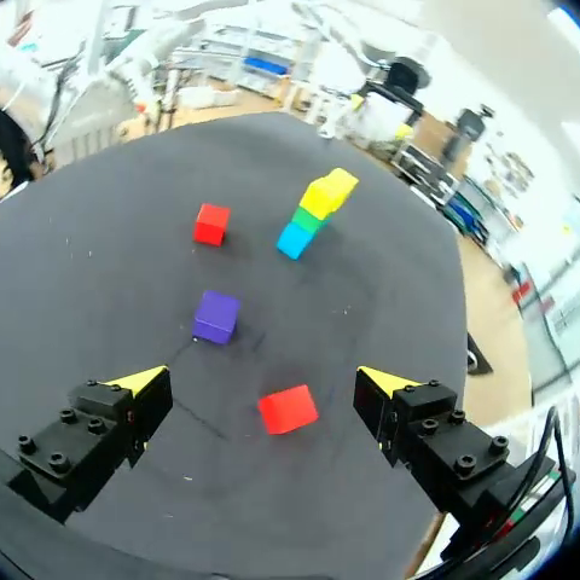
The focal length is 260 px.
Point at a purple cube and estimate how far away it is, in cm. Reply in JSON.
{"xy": [216, 317], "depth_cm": 19.0}
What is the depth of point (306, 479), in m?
0.158
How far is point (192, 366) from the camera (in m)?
0.188
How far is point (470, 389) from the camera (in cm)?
131.6
